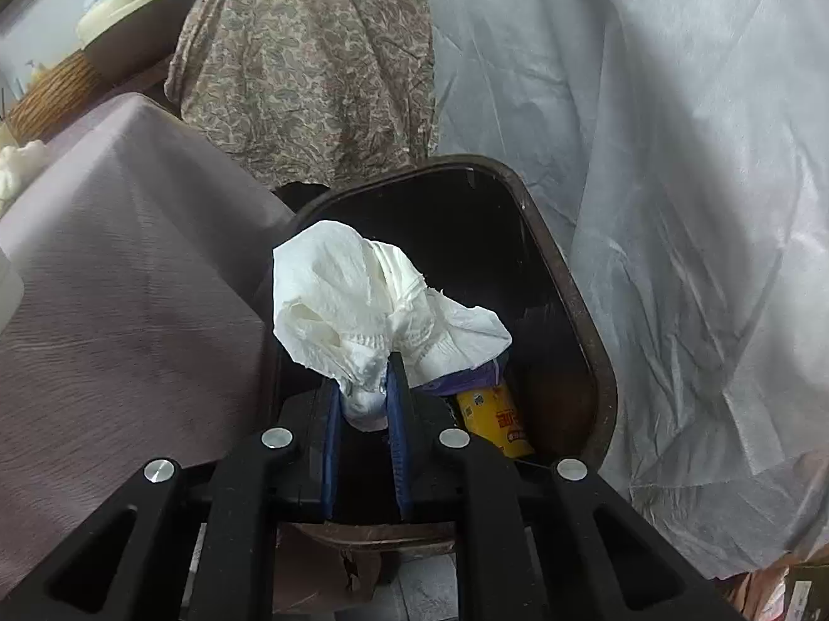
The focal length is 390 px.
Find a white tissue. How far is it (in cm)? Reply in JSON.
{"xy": [350, 301], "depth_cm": 12.2}
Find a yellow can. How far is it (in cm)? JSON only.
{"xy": [489, 412], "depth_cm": 40.1}
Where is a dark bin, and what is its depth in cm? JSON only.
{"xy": [464, 220], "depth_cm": 36.8}
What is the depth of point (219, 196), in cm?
33.2
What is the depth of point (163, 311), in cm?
19.6
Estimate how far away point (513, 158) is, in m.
0.456
